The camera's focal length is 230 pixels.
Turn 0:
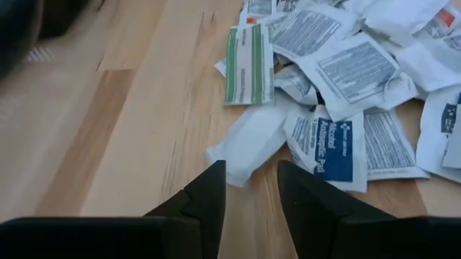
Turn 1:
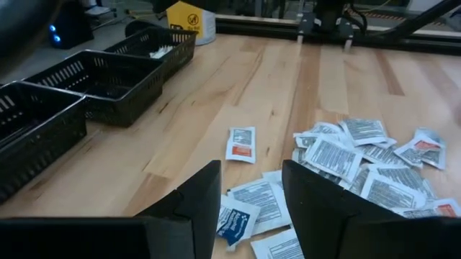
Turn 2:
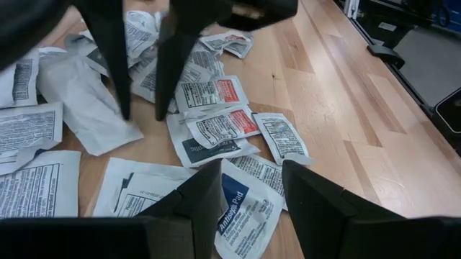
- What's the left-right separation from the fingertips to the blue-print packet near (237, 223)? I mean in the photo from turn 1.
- left by 6 mm
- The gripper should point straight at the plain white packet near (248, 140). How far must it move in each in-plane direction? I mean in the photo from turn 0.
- left by 1 mm, up by 6 mm
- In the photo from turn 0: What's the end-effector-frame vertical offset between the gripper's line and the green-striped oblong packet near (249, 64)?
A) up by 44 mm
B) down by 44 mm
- A) up by 44 mm
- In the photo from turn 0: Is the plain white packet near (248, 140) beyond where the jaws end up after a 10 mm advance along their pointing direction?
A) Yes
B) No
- A) Yes
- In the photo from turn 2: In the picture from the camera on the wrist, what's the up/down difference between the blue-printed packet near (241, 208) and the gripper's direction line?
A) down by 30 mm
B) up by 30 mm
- A) down by 30 mm
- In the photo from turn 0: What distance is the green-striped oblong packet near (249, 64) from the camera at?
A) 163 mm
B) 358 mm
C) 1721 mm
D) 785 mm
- A) 163 mm
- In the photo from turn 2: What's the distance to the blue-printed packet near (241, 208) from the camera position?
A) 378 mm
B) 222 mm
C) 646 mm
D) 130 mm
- D) 130 mm
